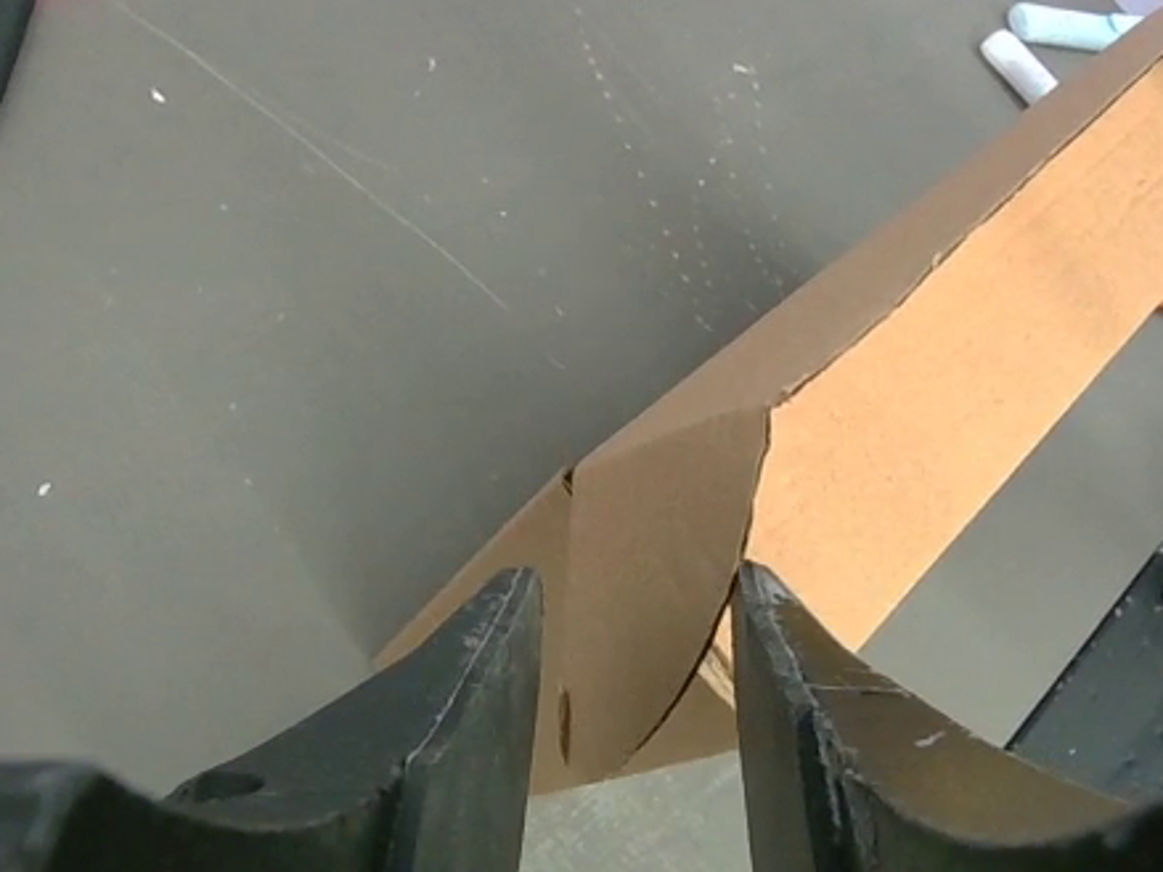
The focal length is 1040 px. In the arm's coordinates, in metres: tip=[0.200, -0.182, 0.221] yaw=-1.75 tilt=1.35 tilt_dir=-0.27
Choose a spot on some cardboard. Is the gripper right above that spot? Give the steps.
Cardboard: at (851, 430)
Spot straight below the gripper: (585, 630)
Error right in the picture: about 0.057 m
Error up in the picture: about 0.049 m
Picture right, in the arm's axes = (cos(yaw), sin(yaw)) = (cos(-1.75), sin(-1.75)) = (-0.178, -0.984)
Picture up, in the arm's axes = (-sin(yaw), cos(yaw)) = (0.984, -0.178)
Move = error right * picture right + error up * picture up = 0.057 * (-0.178, -0.984) + 0.049 * (0.984, -0.178) = (0.038, -0.065) m
Target = tip + move = (0.200, -0.182) + (0.038, -0.065) = (0.238, -0.247) m
Distance to move = sqrt(0.038^2 + (-0.065)^2) = 0.075 m
Lined up (within 0.02 m)? 0.075 >= 0.02, so no
